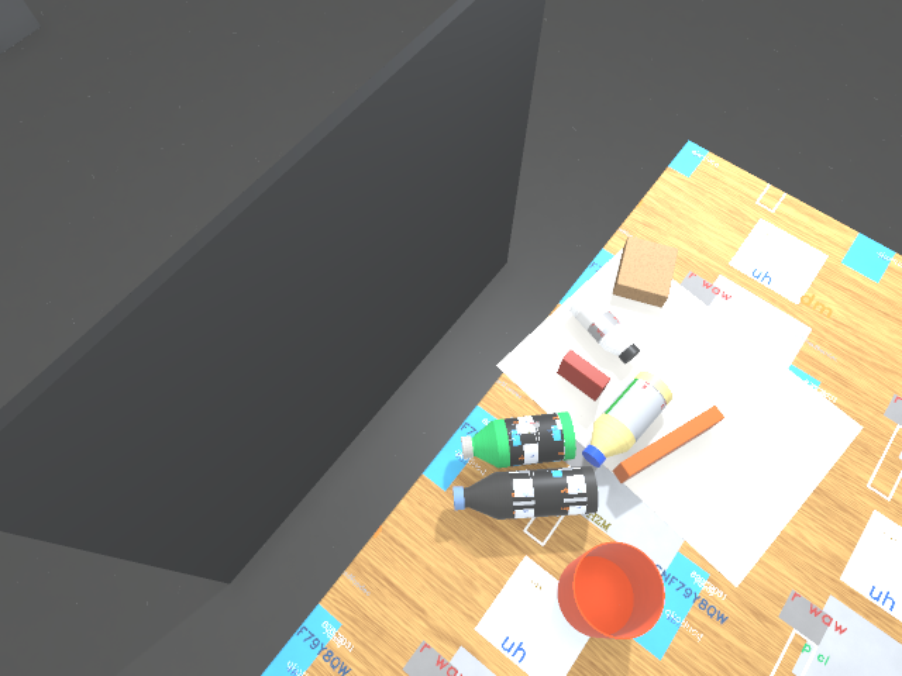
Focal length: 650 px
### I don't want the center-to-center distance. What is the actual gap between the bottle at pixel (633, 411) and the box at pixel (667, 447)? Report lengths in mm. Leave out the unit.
9

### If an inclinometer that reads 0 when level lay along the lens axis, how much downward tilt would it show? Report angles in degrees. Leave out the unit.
65

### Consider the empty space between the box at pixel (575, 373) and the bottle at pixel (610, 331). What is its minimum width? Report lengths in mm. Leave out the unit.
48

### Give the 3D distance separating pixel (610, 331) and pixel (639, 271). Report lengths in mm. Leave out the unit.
120

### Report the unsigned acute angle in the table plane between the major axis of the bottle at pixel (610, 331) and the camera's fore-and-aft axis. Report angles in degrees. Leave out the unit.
36

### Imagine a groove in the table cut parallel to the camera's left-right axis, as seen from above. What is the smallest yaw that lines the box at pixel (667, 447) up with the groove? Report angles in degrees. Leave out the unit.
30

